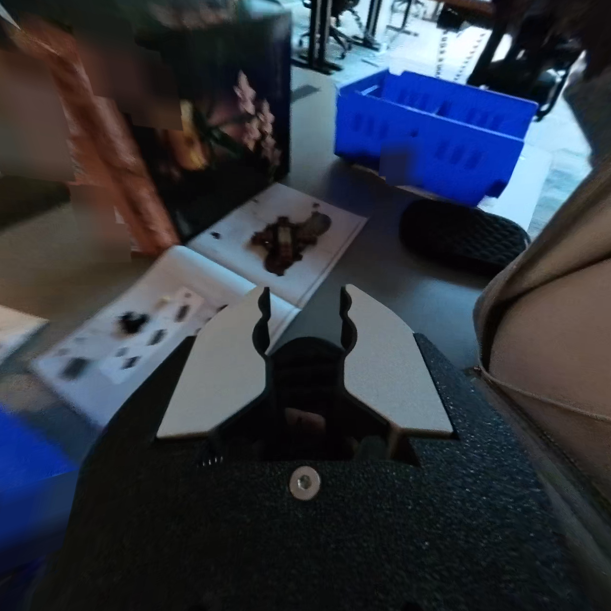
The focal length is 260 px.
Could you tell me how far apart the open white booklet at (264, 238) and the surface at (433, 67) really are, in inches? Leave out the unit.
167.1
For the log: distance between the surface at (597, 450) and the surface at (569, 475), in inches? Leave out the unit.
1.5
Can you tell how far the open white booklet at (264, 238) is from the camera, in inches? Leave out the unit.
13.5
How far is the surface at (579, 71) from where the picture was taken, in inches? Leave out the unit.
8.1
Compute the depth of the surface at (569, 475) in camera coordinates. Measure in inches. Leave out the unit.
7.2
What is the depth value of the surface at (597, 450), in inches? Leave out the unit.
6.3
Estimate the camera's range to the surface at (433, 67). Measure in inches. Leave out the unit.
122.2
